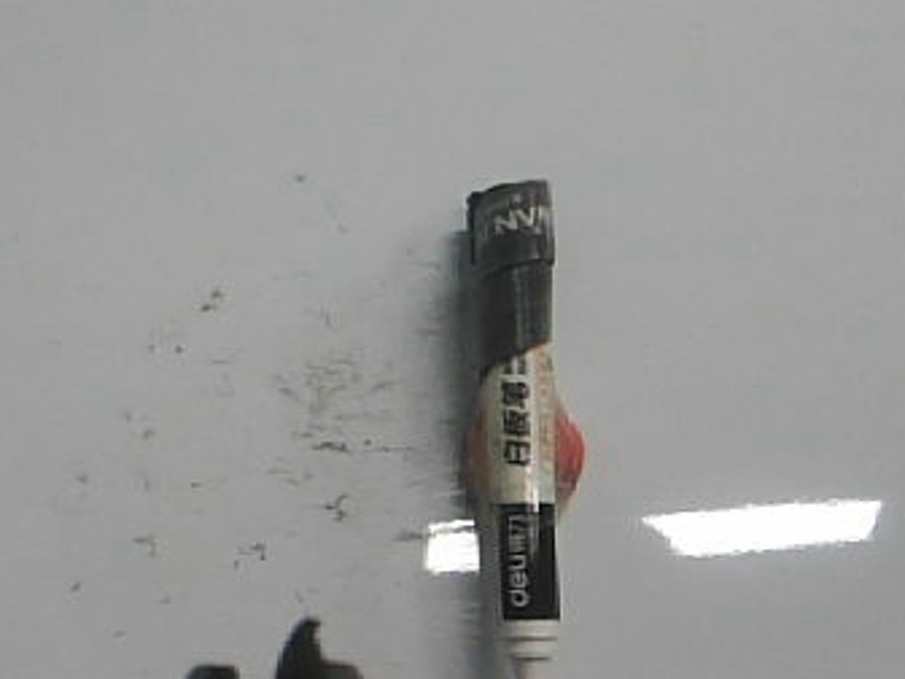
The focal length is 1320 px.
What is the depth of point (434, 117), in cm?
35.7
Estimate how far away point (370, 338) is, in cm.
34.9
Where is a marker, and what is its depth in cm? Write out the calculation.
Pixel: (526, 443)
Edges: (470, 466), (580, 466)
Size in the image = 580 - 470 = 110 px
Physical size: about 2.8 cm
Depth = focal length * physical size / size in the image = 1320 * 2.8 / 110 = 33.6 cm
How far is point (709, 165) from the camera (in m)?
0.35
